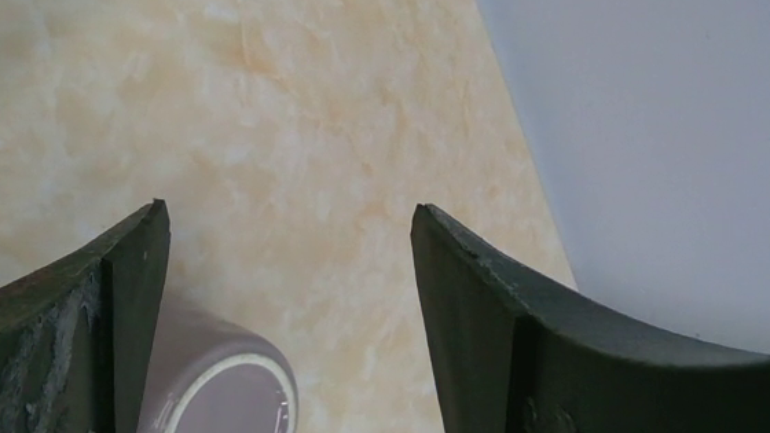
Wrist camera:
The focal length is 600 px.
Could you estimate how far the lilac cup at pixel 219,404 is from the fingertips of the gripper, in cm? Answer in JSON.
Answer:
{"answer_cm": 13.6}
